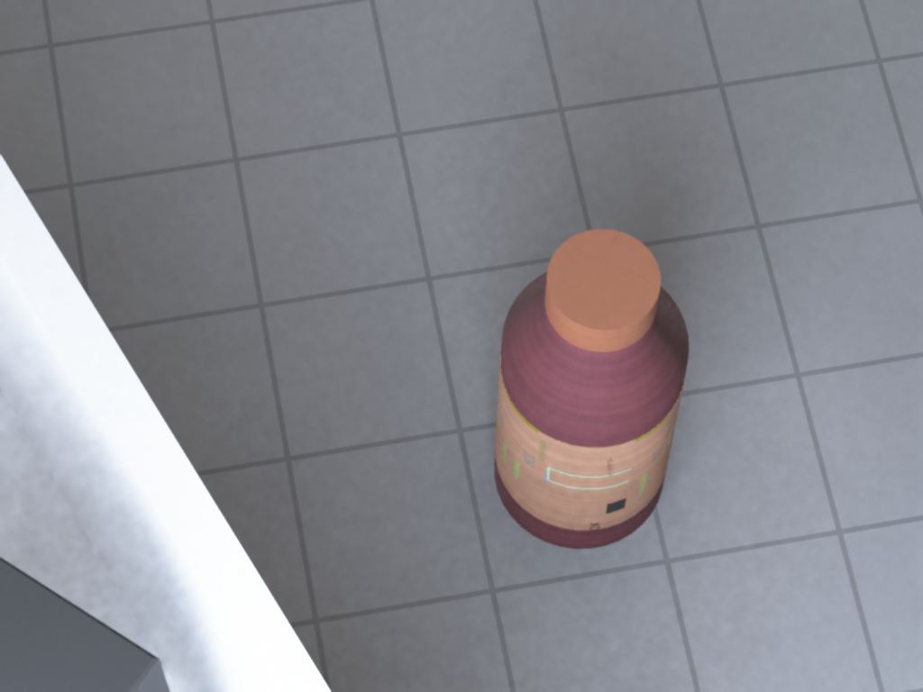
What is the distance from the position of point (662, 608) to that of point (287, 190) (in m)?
0.182

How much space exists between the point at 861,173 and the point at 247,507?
0.225 m

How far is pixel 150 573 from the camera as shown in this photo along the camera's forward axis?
720mm

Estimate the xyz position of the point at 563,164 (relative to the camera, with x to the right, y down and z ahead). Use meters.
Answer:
(0.033, -0.058, 0.886)

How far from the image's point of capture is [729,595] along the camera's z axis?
0.822 m

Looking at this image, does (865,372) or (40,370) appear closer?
(40,370)

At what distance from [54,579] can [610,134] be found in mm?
229

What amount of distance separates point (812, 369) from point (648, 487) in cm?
8.1

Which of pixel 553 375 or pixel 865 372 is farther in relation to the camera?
pixel 865 372

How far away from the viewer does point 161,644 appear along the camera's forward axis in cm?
78.3

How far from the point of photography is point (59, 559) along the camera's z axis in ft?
2.692

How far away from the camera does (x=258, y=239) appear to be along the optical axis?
2.862 feet

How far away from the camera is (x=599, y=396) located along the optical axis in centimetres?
74.3

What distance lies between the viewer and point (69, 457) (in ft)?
2.496

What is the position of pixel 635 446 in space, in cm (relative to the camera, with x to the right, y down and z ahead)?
(4.8, 2.8, 76.6)

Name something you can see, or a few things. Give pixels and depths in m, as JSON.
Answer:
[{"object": "bottle", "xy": [589, 393], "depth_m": 0.742}]

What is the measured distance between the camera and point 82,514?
80.7cm

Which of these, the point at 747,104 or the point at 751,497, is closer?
the point at 751,497
